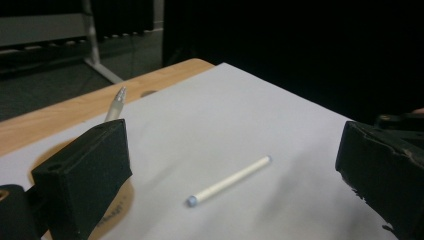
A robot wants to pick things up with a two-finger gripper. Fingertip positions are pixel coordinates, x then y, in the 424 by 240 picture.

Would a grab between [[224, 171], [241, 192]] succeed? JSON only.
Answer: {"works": true}

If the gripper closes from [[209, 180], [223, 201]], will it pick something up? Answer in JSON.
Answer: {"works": true}

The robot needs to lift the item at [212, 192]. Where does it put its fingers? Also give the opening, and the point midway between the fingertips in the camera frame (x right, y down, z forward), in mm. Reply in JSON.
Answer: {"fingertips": [[227, 172], [242, 189]], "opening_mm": 32, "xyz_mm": [31, 81, 295]}

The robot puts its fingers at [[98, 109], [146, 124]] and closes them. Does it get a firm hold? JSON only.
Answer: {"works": true}

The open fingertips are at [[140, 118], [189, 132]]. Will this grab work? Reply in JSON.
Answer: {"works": false, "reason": "misses"}

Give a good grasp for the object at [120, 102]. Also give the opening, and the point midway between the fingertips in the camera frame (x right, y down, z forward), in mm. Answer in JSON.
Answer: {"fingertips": [[97, 112], [142, 123]], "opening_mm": 50, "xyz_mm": [-98, -2, 230]}

